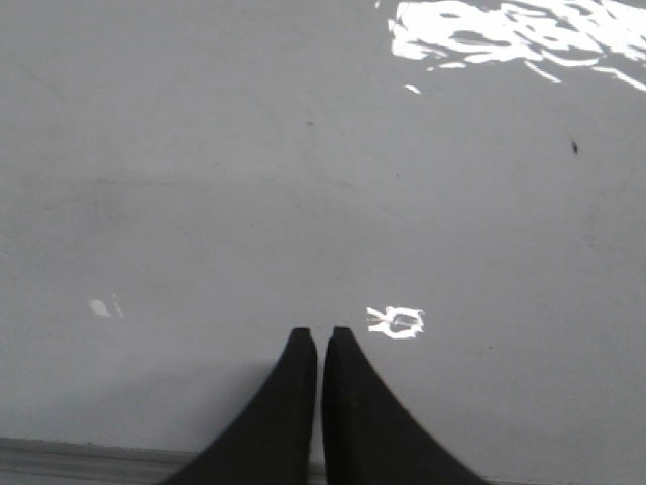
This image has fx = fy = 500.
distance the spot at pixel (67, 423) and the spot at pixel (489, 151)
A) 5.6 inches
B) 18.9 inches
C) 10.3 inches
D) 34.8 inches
A
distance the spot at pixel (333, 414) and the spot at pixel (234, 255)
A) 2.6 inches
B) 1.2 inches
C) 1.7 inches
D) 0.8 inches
A
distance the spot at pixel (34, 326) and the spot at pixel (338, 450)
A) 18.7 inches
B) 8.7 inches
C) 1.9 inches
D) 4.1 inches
D
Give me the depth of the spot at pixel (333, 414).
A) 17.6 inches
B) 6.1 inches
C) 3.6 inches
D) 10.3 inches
C
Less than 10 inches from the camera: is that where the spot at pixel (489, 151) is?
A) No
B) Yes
B
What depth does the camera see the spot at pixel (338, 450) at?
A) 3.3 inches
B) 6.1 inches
A
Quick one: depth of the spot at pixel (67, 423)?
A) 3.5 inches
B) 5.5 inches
B
